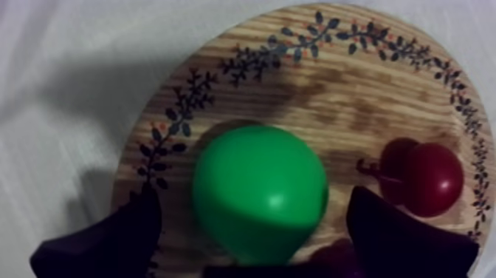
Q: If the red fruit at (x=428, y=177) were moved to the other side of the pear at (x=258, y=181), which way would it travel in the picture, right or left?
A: left
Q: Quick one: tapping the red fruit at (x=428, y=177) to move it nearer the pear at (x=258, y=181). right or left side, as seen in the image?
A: right
